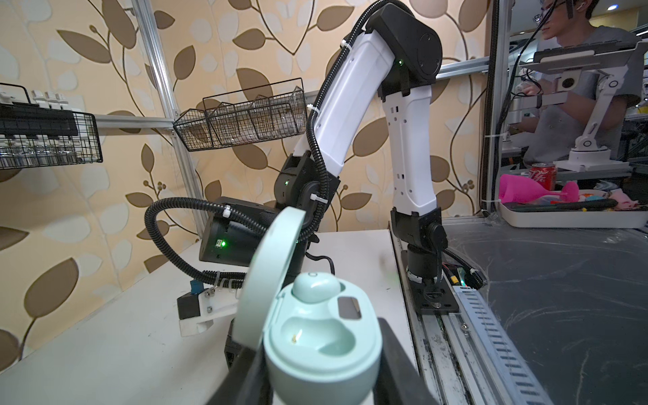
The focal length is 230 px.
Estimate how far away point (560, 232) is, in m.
0.555
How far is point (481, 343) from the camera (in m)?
0.321
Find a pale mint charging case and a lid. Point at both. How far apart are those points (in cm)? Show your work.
Pale mint charging case: pixel (316, 321), depth ≈ 7.6 cm
Lid: pixel (273, 255), depth ≈ 7.2 cm
Difference in the image plane ≈ 2.6 cm
Depth difference = 7.6 − 7.2 = 0.4 cm
Distance = √(difference in the image plane² + depth difference²) = √(2.6² + 0.4²) = 2.6 cm
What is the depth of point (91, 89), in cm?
59.4
